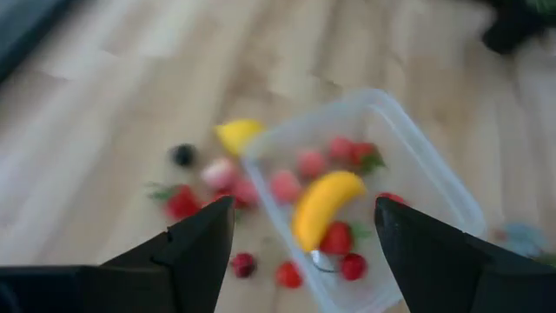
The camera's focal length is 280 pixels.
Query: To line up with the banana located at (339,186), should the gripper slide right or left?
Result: Right.
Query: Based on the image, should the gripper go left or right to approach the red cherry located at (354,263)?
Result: Right.
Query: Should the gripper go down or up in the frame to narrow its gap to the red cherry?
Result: Down.
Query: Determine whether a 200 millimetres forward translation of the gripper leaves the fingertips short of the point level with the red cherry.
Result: No.
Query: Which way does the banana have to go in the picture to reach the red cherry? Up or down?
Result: Down.
